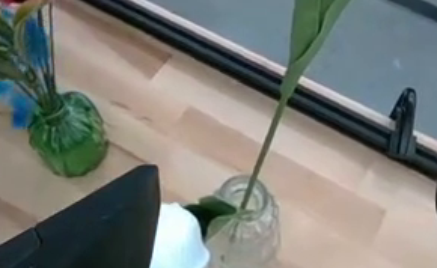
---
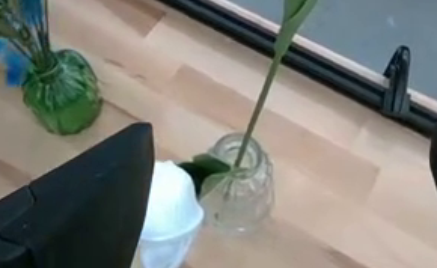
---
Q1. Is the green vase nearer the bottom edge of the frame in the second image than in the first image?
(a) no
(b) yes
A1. a

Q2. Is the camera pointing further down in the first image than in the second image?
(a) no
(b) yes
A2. a

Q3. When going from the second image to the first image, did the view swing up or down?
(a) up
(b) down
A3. a

